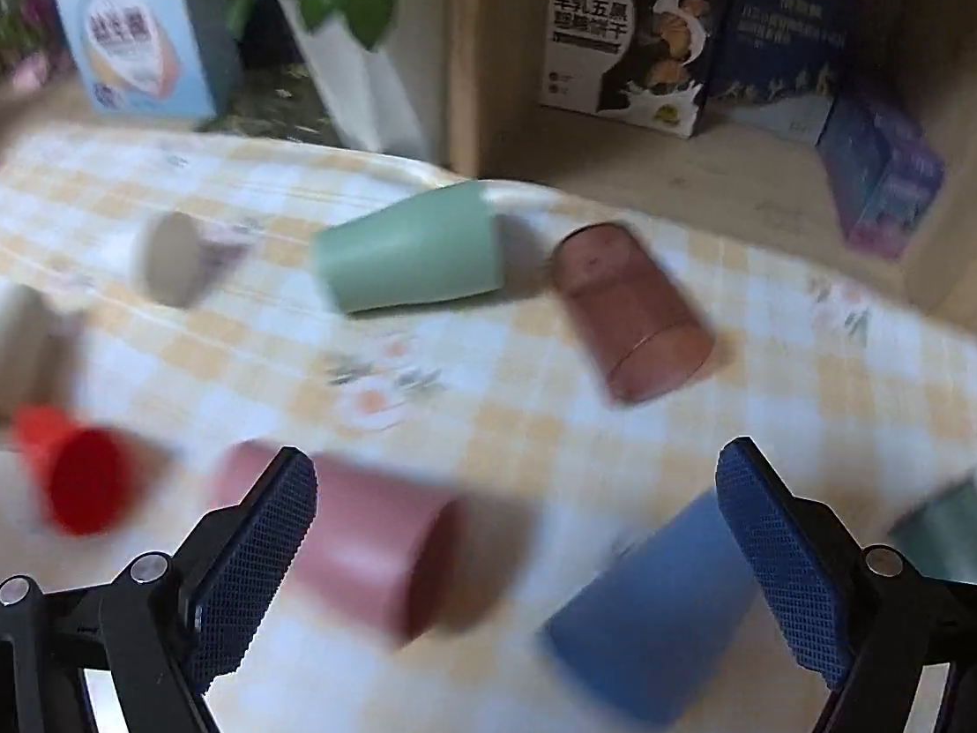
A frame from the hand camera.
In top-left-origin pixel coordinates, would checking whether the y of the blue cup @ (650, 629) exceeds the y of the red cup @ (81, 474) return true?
Yes.
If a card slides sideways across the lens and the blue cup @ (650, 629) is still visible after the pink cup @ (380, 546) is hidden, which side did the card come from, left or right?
Left.
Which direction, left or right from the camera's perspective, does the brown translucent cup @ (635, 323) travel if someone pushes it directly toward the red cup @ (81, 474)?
Left.
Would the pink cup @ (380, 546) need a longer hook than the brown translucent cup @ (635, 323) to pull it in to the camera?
No.
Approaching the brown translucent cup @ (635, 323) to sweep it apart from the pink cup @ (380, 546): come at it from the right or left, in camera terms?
Left.
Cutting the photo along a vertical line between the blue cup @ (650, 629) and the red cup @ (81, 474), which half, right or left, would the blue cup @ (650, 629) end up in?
Right.
